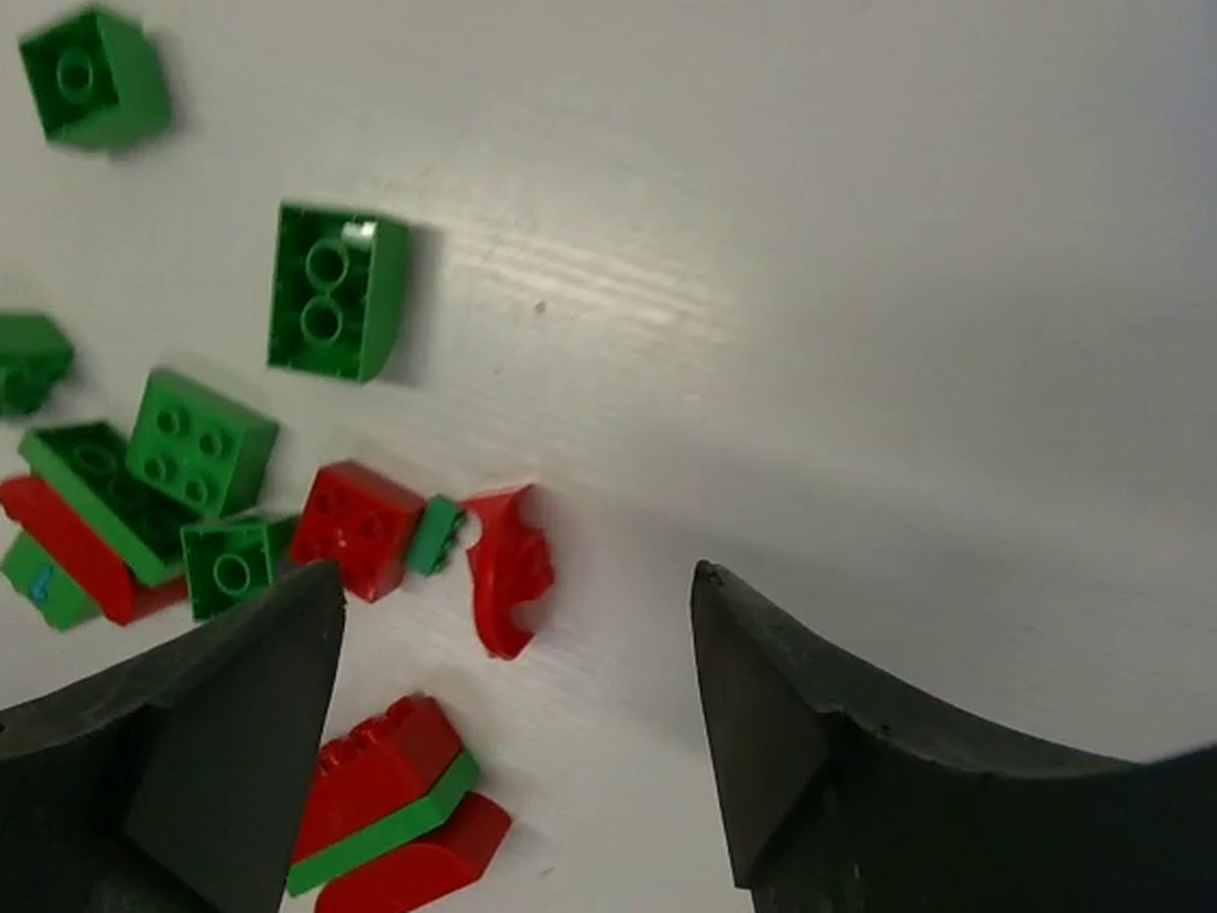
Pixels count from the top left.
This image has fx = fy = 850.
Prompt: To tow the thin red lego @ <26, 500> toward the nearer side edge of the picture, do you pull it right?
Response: no

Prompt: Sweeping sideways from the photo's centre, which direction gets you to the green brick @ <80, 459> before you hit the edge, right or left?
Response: left

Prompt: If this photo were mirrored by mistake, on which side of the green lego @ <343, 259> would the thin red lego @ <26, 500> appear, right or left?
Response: right

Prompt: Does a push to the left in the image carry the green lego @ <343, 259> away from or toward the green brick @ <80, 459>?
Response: toward

